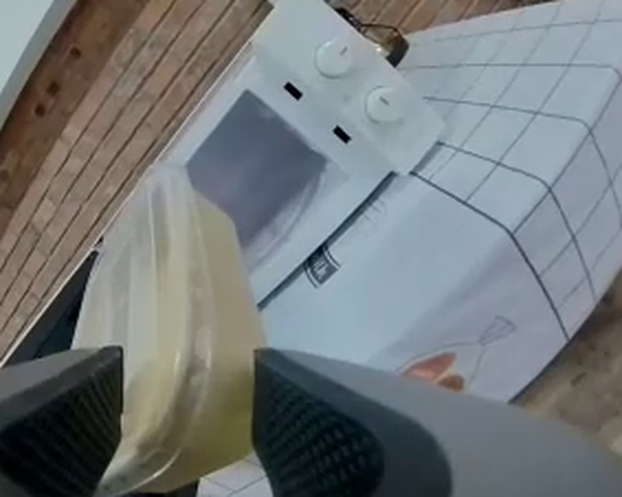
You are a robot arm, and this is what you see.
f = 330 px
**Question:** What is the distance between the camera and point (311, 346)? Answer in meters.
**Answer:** 0.386 meters from the camera.

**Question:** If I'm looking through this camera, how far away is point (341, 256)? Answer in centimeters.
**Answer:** It's 45.1 centimeters away.

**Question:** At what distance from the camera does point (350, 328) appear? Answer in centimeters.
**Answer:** It's roughly 36.4 centimeters from the lens.

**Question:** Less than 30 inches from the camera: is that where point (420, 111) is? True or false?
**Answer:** True.

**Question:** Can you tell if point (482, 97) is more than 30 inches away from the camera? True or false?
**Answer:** False.

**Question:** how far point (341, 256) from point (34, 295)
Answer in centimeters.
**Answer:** About 105.6 centimeters, straight-line.

